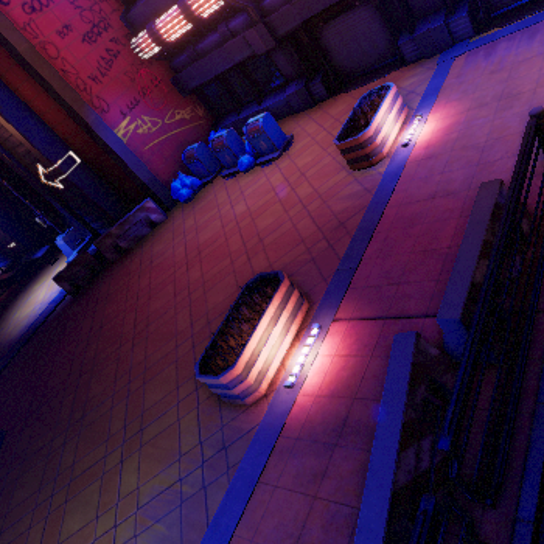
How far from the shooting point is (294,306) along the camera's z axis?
8606 millimetres

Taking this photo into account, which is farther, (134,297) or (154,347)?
(134,297)

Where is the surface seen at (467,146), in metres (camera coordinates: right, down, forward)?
(3.83, -2.42, 9.40)

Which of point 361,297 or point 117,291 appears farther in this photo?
point 117,291

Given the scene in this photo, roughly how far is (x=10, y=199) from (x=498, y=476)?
24.2 meters

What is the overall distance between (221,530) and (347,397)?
2.42 metres

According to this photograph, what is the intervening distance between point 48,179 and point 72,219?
6.16 ft

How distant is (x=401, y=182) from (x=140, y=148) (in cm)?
1095

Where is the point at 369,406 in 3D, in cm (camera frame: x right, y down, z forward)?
(133, 181, 651)

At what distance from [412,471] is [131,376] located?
7.88 meters

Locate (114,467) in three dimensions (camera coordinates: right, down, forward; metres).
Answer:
(-2.80, 3.55, 9.26)

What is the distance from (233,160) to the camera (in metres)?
16.8

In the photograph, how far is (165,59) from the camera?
18.8 m

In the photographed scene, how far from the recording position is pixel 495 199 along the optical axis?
643 centimetres

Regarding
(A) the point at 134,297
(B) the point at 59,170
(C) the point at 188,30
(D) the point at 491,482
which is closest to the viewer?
(D) the point at 491,482

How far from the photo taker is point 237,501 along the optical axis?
680cm

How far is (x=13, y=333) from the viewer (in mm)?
19512

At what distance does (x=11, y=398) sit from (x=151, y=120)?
10103 mm

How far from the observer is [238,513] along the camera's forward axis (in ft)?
21.8

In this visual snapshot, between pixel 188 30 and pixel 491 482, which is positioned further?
pixel 188 30

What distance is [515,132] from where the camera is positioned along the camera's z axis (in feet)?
28.6

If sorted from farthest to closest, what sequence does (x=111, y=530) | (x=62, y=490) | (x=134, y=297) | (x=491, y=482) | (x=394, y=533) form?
(x=134, y=297) > (x=62, y=490) > (x=111, y=530) > (x=491, y=482) > (x=394, y=533)

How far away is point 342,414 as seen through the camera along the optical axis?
6.71 metres
